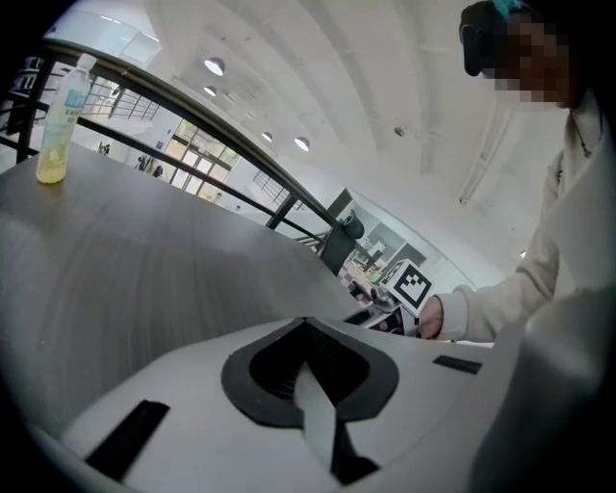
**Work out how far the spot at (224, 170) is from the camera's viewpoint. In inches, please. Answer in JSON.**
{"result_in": 225.0}

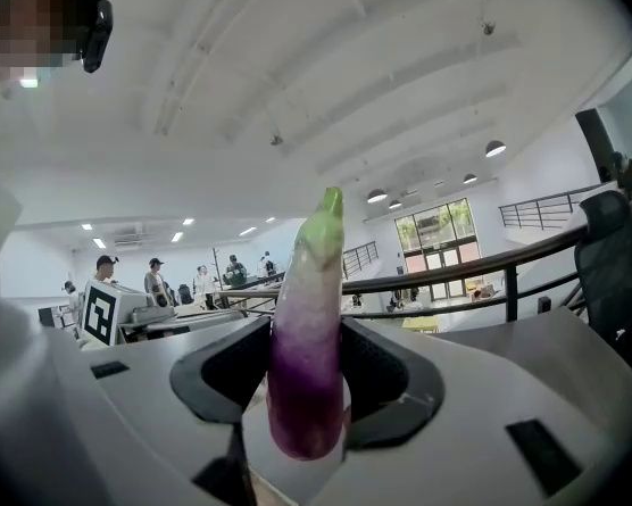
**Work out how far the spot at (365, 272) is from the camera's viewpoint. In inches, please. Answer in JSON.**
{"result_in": 222.8}

